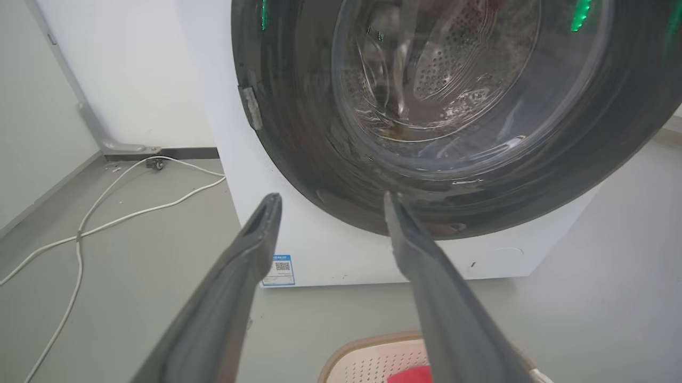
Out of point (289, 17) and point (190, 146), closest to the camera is point (289, 17).
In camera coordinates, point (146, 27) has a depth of 30.2 inches.
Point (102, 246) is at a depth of 28.6 inches.
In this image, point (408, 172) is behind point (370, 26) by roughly 2.8 inches.
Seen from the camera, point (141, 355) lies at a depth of 19.7 inches.
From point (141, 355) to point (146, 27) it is 35.0 inches.
